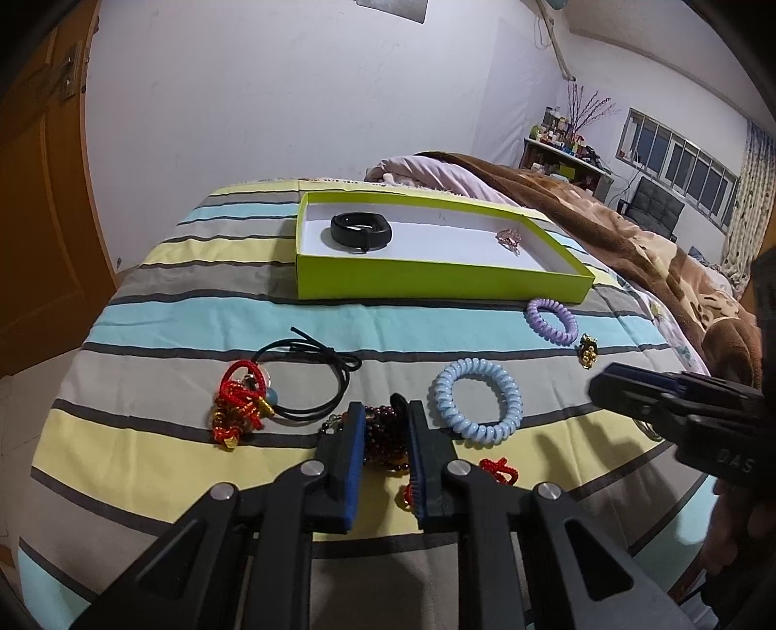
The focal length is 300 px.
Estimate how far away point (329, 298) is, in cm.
20.1
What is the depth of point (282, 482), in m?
0.068
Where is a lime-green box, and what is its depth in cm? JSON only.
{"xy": [436, 281], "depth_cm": 20.6}
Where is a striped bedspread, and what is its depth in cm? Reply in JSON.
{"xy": [194, 310], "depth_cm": 17.4}
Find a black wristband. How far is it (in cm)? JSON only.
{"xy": [361, 231], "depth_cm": 24.5}
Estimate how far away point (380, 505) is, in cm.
11.0
